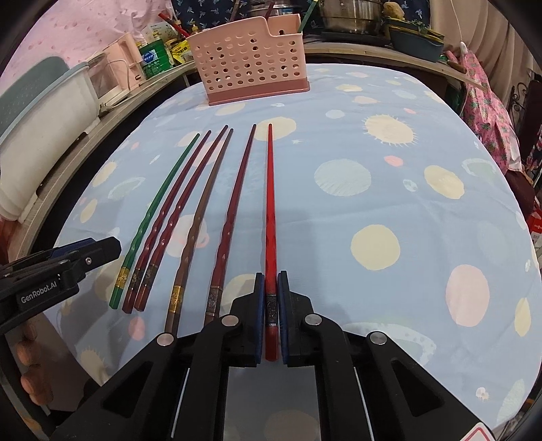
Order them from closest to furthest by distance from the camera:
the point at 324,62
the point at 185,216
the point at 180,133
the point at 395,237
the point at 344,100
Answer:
the point at 395,237 → the point at 185,216 → the point at 344,100 → the point at 180,133 → the point at 324,62

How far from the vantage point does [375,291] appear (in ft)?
0.374

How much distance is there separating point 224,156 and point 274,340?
0.616 ft

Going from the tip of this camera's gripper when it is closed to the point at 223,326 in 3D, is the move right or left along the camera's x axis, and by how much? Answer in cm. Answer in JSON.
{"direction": "left", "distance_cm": 1.9}

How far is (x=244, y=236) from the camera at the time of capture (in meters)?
0.155

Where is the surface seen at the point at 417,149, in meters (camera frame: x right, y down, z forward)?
(0.156, -0.085, 0.176)

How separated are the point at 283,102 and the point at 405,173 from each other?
20.7cm

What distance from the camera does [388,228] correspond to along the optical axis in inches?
5.33

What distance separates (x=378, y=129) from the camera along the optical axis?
0.665 feet

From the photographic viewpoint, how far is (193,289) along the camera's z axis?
5.39 inches

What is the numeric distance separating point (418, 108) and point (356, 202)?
24.2 cm

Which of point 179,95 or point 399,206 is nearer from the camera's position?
point 399,206

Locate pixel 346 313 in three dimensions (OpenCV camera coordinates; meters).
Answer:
(0.043, 0.050, 0.111)

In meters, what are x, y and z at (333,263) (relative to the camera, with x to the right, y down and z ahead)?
(0.039, 0.022, 0.130)

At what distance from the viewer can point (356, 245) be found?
5.26 inches

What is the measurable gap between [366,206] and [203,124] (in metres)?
0.261

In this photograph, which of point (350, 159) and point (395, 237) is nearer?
point (395, 237)

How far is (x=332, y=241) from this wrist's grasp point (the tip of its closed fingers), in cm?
4.9

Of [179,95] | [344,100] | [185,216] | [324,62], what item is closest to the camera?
[185,216]

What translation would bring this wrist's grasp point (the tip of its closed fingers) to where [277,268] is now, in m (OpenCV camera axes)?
(0.002, -0.010, 0.006)

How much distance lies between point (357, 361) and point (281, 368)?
5.9 cm

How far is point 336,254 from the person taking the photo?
133mm

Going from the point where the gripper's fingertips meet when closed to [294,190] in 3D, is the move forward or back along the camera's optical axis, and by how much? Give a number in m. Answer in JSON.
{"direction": "forward", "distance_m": 0.042}

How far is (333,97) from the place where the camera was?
0.263 metres

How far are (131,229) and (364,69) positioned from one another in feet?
1.845

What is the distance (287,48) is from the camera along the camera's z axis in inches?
9.24

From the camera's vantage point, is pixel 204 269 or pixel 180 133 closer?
pixel 204 269
